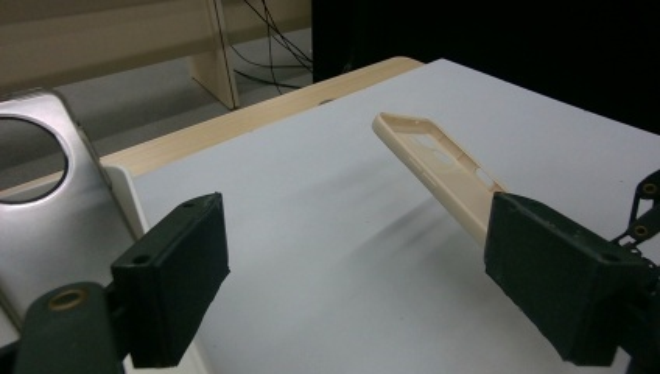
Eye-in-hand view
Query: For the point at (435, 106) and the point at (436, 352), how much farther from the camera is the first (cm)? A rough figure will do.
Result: 26
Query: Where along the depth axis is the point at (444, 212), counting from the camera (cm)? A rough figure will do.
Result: 33
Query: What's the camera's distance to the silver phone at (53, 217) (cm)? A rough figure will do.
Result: 21
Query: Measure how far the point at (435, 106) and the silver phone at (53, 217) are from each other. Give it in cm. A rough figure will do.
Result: 45
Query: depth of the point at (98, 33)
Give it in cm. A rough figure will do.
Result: 130
